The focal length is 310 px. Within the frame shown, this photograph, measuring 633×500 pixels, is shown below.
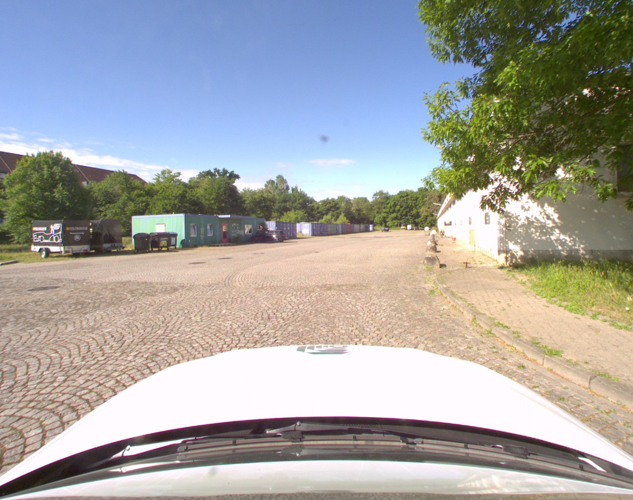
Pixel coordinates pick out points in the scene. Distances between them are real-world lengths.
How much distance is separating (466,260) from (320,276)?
616cm

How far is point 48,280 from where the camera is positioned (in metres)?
10.9

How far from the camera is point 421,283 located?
8401mm

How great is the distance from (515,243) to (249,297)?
26.2 feet

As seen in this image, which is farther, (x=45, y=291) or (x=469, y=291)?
(x=45, y=291)

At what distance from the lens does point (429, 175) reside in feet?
23.6

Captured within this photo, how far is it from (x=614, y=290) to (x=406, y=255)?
31.8ft

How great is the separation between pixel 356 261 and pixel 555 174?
733 centimetres

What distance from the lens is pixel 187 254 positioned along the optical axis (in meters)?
21.8

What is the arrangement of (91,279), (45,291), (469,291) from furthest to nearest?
(91,279), (45,291), (469,291)

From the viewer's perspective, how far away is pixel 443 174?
22.8 ft

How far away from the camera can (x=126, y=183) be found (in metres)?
66.5

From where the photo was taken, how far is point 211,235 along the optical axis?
31338 millimetres

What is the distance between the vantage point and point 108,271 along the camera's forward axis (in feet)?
42.6

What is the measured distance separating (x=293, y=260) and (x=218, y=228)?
19.2m

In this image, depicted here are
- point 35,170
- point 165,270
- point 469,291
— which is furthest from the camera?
point 35,170

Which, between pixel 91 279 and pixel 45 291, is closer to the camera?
pixel 45 291

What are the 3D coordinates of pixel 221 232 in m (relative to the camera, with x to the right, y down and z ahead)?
(-9.96, -1.91, 32.76)

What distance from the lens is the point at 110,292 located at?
27.4 ft

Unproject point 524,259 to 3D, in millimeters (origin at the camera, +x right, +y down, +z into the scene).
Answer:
(6252, 262, 9387)

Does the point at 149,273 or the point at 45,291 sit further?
the point at 149,273

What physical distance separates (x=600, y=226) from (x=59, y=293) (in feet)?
48.4

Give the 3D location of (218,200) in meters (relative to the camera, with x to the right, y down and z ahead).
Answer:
(-20.55, -10.42, 64.98)
